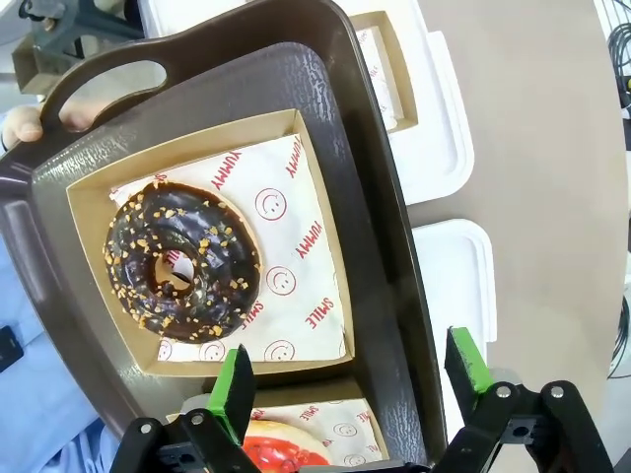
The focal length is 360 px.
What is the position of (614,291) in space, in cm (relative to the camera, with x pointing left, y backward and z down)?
(-46.4, -40.9, 7.7)

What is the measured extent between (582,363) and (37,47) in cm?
170.8

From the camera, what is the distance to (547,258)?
1.340 ft

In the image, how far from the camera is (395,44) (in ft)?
1.091

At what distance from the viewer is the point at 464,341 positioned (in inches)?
4.84

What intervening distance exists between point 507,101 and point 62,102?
0.430 meters

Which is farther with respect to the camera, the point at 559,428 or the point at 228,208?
the point at 228,208

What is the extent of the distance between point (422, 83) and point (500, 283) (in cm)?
27.1

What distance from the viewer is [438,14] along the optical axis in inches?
13.08

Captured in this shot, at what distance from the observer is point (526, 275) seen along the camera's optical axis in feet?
1.375

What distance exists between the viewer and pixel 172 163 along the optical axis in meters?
0.171

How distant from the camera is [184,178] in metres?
0.167

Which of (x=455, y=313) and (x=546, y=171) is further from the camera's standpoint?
(x=455, y=313)

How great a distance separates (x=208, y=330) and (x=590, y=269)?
50.6 centimetres

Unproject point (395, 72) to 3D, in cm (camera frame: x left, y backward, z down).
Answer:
(-8.6, -34.5, -18.0)

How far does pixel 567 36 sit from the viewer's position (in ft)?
1.026

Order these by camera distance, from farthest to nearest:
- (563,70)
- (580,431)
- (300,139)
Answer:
(563,70), (300,139), (580,431)

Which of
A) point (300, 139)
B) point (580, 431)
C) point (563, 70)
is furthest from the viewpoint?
point (563, 70)

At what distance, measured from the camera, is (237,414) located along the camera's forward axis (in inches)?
4.16

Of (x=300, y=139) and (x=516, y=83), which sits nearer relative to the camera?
(x=300, y=139)

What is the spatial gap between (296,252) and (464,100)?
312 millimetres

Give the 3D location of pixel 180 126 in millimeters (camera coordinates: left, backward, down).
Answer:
(77, -190, -66)

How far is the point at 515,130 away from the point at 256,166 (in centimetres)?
34.9
